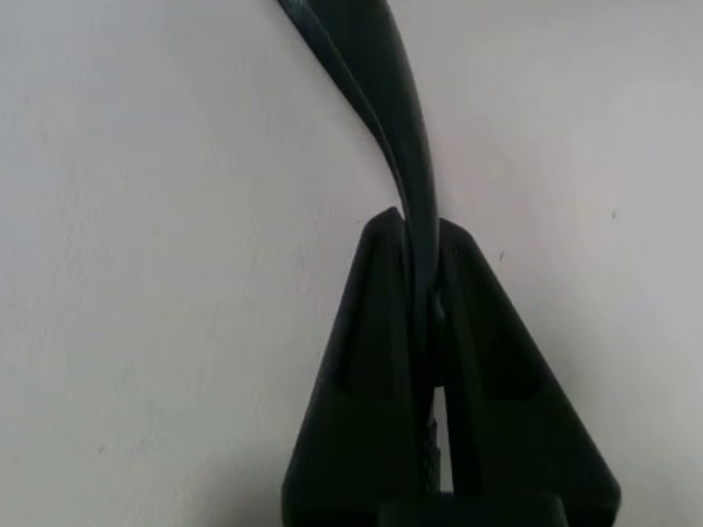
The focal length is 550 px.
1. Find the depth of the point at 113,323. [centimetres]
11.4 cm
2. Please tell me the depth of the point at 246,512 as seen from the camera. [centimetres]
11.4 cm
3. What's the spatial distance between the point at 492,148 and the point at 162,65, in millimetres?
79 mm
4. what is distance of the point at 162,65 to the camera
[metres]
0.121 m
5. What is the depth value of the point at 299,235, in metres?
0.121 m
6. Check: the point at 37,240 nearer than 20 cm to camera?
Yes
